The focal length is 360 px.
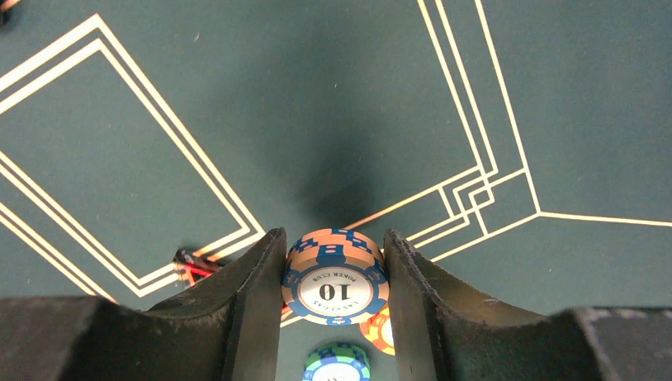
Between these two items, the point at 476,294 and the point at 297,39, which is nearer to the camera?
the point at 476,294

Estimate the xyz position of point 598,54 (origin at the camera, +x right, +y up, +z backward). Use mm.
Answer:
(104, 54, -141)

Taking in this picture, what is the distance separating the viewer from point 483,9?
13.1 cm

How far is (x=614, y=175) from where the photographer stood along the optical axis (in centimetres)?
16.7

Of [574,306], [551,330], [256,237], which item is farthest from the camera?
[574,306]

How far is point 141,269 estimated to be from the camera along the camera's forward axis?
0.584 ft

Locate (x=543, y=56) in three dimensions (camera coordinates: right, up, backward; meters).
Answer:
(0.082, 0.053, -0.140)

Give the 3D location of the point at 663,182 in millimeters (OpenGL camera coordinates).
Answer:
(159, 4, -170)

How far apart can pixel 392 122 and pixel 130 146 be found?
4.30 inches

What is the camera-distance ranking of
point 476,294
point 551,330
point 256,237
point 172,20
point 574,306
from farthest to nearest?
point 574,306 > point 256,237 > point 172,20 > point 476,294 > point 551,330

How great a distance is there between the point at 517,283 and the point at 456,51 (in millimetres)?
132

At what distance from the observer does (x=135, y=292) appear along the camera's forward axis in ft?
0.606

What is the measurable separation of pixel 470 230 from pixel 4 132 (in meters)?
0.206

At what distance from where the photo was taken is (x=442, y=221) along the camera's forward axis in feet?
0.570

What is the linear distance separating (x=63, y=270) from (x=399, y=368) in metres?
0.168

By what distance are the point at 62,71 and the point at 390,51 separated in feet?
0.403

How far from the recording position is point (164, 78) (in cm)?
13.7

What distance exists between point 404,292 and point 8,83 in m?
0.161

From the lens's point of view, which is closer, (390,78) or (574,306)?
(390,78)

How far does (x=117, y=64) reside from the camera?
13.3cm

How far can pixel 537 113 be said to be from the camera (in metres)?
0.151

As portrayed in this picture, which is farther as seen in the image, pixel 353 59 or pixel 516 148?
pixel 516 148

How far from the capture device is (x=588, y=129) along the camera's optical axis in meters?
0.155
